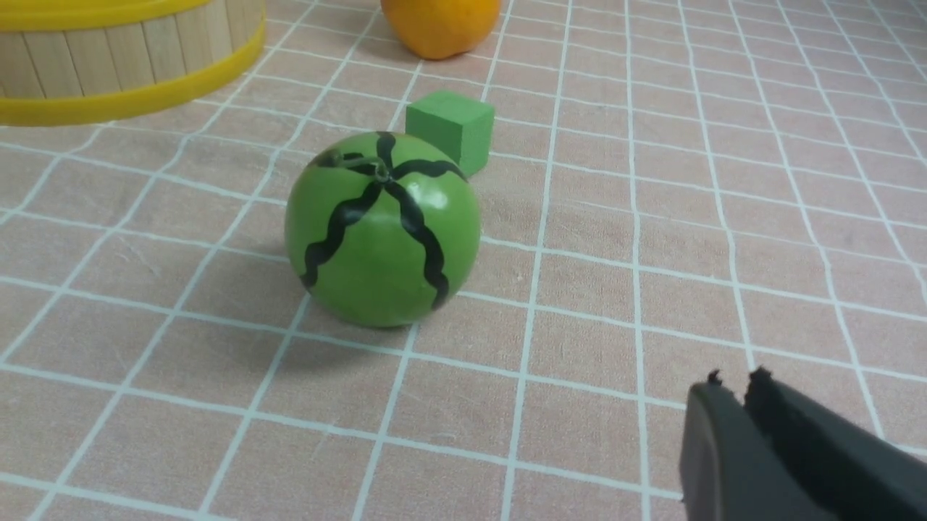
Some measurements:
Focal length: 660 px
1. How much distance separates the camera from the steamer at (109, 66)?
34.9 cm.
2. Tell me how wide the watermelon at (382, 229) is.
7.2 cm.
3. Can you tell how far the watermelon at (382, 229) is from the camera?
22.5 cm.
